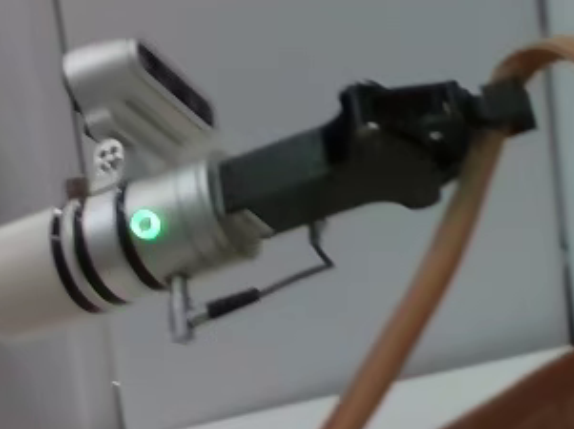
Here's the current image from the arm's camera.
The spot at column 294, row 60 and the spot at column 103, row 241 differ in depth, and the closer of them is the spot at column 103, row 241.
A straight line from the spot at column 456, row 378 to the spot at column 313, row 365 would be 12.8 centimetres long.
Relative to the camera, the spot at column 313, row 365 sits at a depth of 100.3 centimetres.
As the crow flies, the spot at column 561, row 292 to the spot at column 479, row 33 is 25.2 centimetres.
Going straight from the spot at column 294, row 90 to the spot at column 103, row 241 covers 39.5 centimetres.
